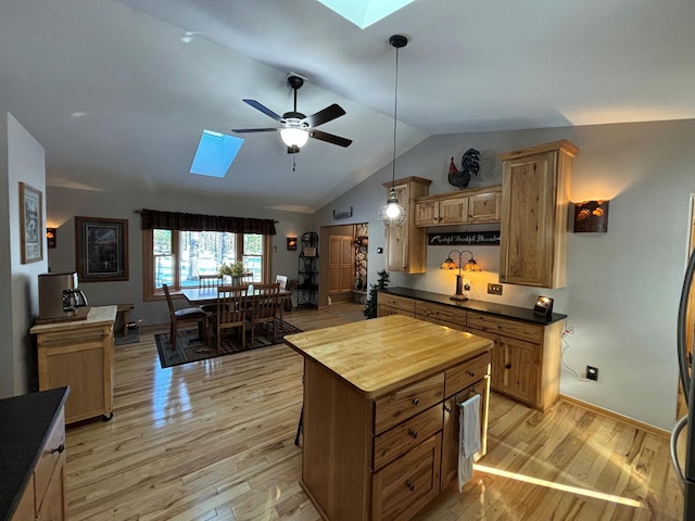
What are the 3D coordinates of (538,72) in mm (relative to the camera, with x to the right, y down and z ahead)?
(1366, -1350, 2092)

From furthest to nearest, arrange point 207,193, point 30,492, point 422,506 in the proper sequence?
point 207,193
point 422,506
point 30,492

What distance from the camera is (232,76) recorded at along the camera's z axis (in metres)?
3.00

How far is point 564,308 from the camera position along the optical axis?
306 centimetres

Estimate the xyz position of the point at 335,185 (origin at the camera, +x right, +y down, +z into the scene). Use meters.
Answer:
(-0.26, -1.57, 6.06)

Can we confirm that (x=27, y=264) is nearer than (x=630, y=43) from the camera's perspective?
No

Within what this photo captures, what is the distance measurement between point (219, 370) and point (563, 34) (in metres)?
4.31

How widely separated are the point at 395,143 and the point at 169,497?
4.77 metres

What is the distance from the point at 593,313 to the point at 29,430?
399 centimetres

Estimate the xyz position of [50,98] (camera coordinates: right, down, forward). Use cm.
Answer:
(-289, -158, 284)

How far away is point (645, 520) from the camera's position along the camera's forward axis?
5.62 feet

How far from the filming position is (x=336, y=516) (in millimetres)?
1562

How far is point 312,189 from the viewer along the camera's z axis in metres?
6.11

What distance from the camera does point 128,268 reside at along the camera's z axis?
17.1 feet

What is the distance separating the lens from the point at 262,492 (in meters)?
1.87

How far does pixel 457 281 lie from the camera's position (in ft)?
12.7

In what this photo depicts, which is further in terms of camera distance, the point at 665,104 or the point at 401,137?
the point at 401,137

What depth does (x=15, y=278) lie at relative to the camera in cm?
224

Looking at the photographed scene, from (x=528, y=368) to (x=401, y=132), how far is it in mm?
3550

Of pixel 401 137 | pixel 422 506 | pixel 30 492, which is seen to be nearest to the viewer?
pixel 30 492

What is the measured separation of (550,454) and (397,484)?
1557 mm

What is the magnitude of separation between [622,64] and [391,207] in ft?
5.61

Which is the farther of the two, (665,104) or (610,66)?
(665,104)
